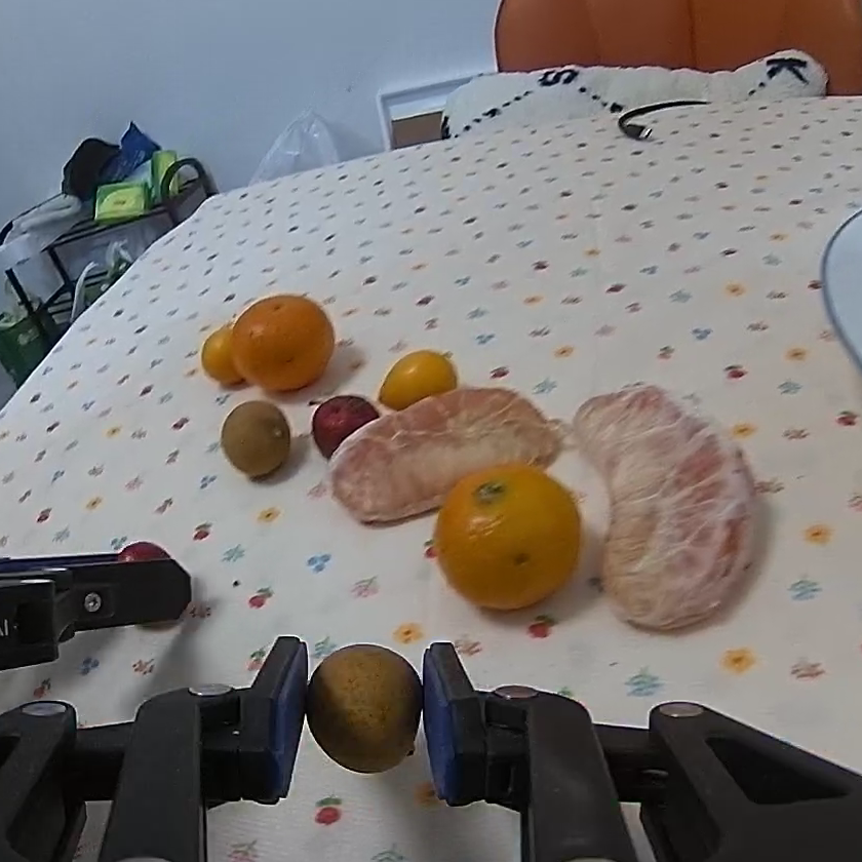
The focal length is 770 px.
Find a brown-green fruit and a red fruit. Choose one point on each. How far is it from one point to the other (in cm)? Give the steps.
Brown-green fruit: at (361, 693), depth ≈ 12.1 cm
Red fruit: at (339, 415), depth ≈ 26.8 cm
Offset across the image ≈ 5.7 cm
Depth offset = 26.8 - 12.1 = 14.7 cm
Straight-line distance = sqrt(offset across the image^2 + depth offset^2) = sqrt(5.7^2 + 14.7^2) = 15.8 cm
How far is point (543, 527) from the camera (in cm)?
18.8
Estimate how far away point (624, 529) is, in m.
0.200
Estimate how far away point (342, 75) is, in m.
1.660
